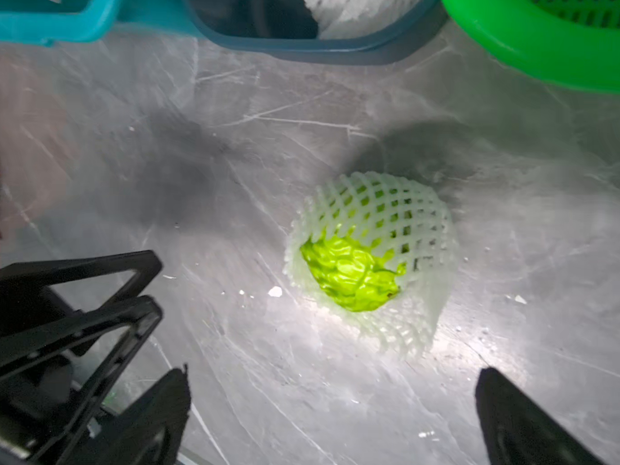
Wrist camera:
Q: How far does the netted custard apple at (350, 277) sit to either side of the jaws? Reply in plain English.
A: In the left-right direction, the netted custard apple at (350, 277) is displaced from the claw by 1.2 cm right.
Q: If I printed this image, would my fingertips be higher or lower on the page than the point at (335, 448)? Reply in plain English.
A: In the image, the fingertips appear higher than the point at (335, 448).
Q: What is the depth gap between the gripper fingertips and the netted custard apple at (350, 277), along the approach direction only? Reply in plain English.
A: Along the tool axis, the netted custard apple at (350, 277) sits beyond the tool tip by 6.1 cm.
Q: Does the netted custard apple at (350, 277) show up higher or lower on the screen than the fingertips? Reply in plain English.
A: In the image, the netted custard apple at (350, 277) appears higher than the fingertips.
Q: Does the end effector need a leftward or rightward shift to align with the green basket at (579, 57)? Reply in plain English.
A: For alignment with the green basket at (579, 57), the direction of travel is right.
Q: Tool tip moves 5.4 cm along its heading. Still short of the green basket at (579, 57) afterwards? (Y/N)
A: N
